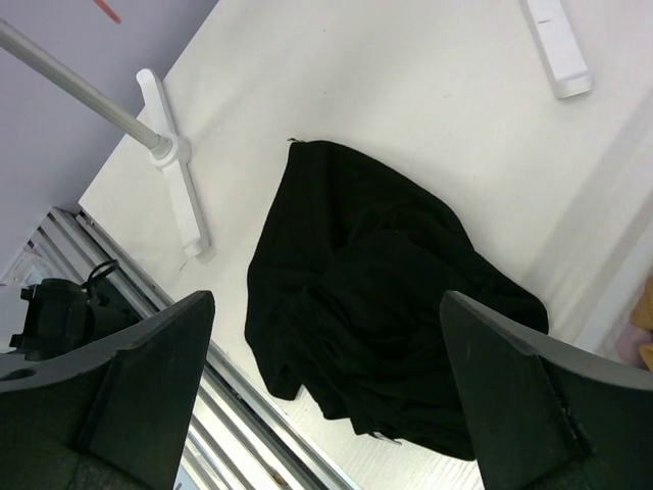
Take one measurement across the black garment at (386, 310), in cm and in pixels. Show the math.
Actual size ≈ 23.7 cm
Opposite edges: (337, 418), (437, 199)
Size in the image = √((437 − 337)² + (418 − 199)²) = 241 px
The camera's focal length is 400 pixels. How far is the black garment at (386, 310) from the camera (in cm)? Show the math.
Depth = focal length × actual size ÷ size in the image = 400 × 23.7 ÷ 241 = 39.3 cm
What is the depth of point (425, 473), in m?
0.357
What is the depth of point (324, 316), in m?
0.377
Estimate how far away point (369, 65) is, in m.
0.516
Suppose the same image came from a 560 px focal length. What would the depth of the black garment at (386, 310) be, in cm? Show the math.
Depth = focal length × actual size ÷ size in the image = 560 × 23.7 ÷ 241 = 55.1 cm
